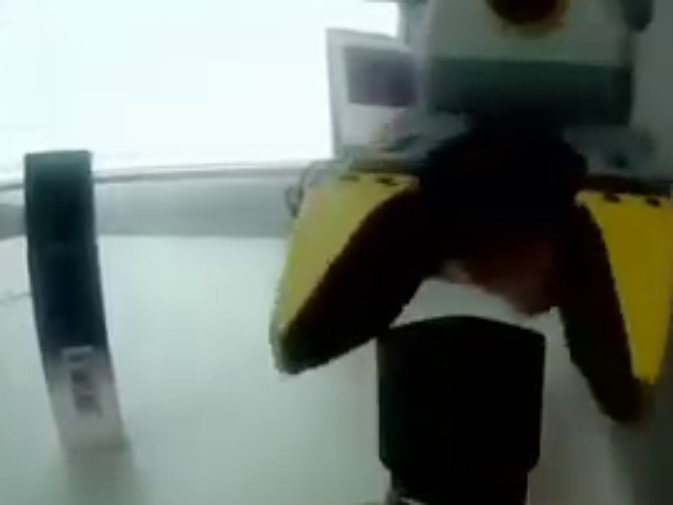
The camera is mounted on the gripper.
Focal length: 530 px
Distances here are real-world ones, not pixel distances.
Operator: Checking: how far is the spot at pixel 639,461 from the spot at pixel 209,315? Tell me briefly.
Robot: approx 36.3 cm
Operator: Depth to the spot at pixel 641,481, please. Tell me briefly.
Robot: About 16.1 cm.
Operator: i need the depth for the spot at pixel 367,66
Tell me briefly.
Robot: The camera is 97.9 cm from the spot at pixel 367,66.
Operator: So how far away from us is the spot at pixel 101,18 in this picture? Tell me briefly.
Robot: 143.5 cm or so.
